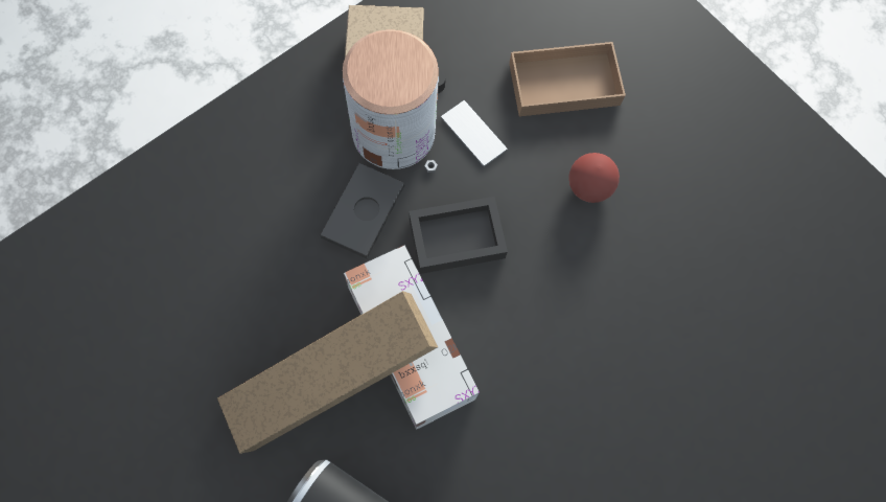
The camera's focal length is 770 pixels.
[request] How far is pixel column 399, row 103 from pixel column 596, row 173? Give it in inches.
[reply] 7
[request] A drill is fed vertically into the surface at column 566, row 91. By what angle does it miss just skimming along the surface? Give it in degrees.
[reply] 90
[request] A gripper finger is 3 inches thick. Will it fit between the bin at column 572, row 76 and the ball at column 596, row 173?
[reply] No.
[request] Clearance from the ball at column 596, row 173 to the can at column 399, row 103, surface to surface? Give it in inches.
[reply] 5
